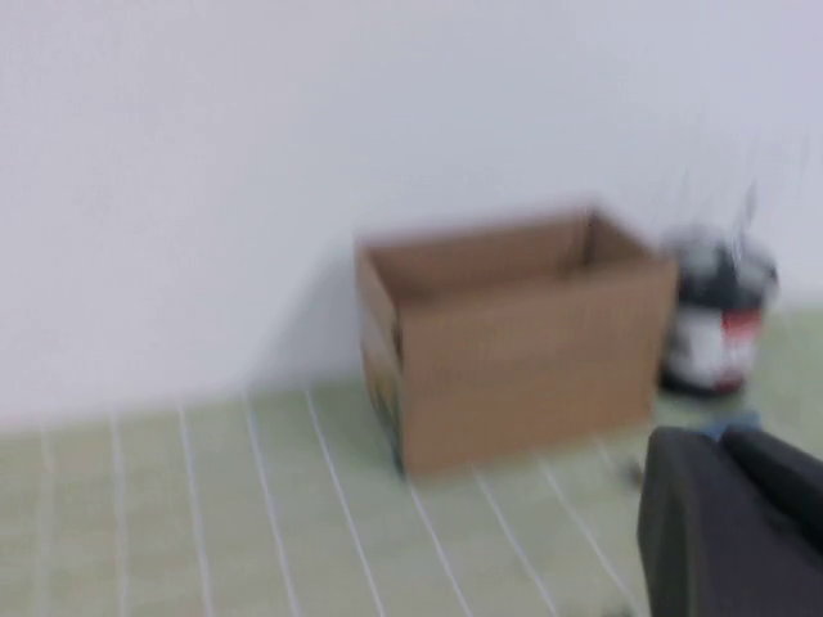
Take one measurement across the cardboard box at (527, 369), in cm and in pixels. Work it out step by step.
Real size ≈ 16.6 cm
Edges: (506, 228), (540, 447)
Size in pixels = √((540 − 506)² + (447 − 228)²) = 222 px
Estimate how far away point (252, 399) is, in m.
0.627
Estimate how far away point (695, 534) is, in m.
0.080
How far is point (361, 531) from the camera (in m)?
0.515
